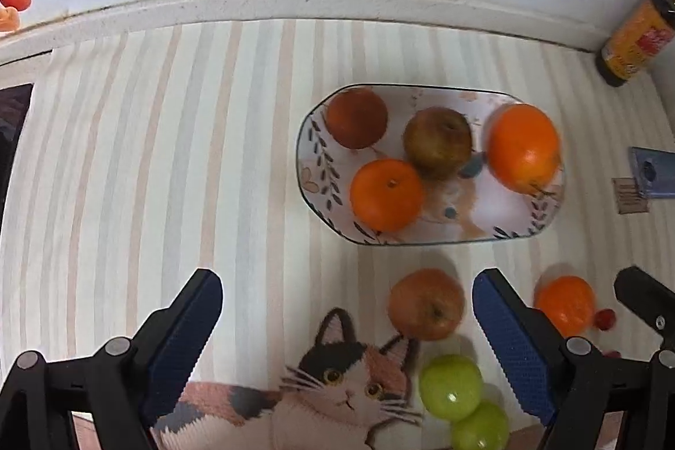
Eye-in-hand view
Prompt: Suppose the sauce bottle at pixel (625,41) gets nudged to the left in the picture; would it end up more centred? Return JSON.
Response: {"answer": "yes"}

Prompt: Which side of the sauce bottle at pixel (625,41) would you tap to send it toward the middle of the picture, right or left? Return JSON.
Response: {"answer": "right"}

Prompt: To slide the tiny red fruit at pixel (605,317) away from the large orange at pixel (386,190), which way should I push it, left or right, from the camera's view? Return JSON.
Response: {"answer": "right"}

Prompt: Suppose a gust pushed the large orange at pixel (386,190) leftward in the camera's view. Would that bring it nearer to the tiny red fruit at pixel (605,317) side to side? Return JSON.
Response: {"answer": "no"}

